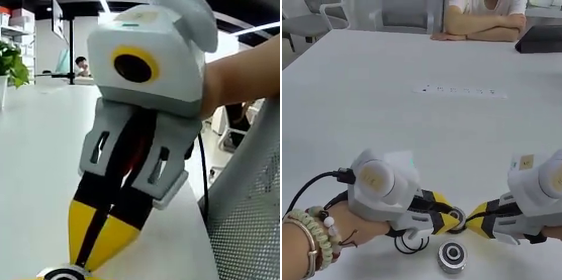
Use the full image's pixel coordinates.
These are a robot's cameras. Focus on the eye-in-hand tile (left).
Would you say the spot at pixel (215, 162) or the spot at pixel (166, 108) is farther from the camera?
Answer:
the spot at pixel (215, 162)
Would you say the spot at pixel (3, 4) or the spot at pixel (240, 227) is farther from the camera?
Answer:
the spot at pixel (3, 4)
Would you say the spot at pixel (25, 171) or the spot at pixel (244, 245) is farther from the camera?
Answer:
the spot at pixel (25, 171)
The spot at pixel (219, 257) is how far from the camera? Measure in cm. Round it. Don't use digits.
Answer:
nineteen centimetres
